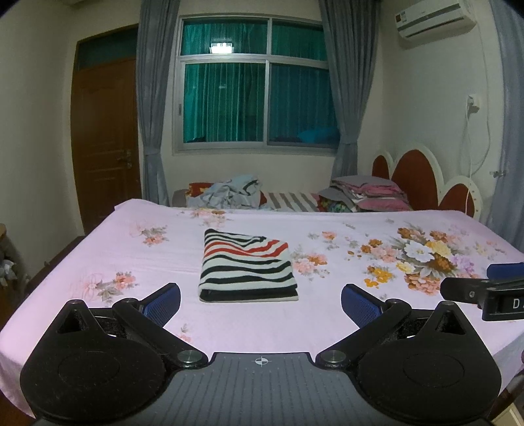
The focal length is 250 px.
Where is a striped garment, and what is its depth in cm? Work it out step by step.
Position in the image: (247, 267)
Edges: (201, 265), (291, 265)
Span in pixels = 291 − 201 = 90 px
Actual span ≈ 23.3 cm
Depth = focal length × actual span / span in pixels = 250 × 23.3 / 90 = 64.7 cm
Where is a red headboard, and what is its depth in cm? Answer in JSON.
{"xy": [422, 180], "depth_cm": 156.8}
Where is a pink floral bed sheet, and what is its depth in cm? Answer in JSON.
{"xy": [327, 311], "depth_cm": 51.0}
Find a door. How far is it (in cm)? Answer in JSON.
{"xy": [104, 140], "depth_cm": 193.7}
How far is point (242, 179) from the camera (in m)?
1.981
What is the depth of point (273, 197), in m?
2.201
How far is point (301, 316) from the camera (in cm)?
49.5
